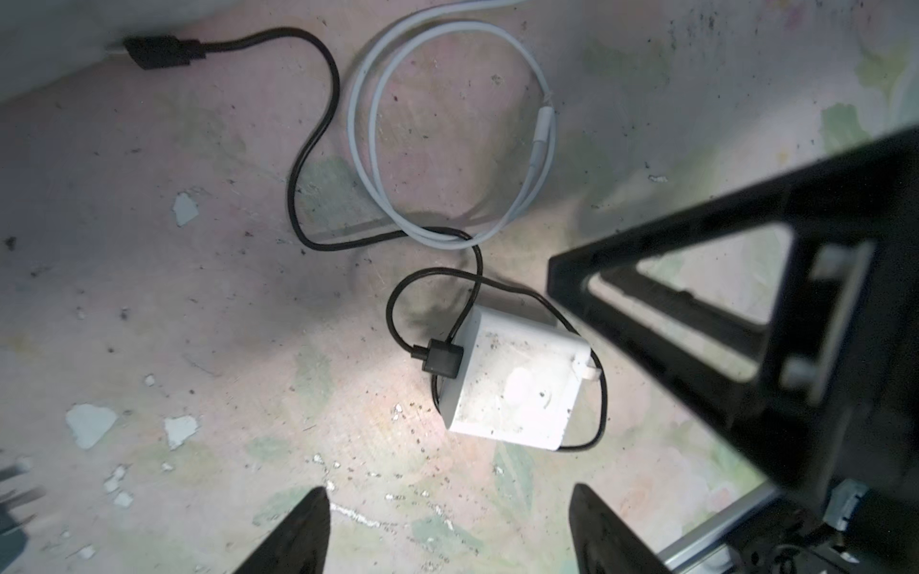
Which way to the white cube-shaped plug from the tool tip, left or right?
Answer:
Right.
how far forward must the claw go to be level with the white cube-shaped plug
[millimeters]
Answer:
46 mm.
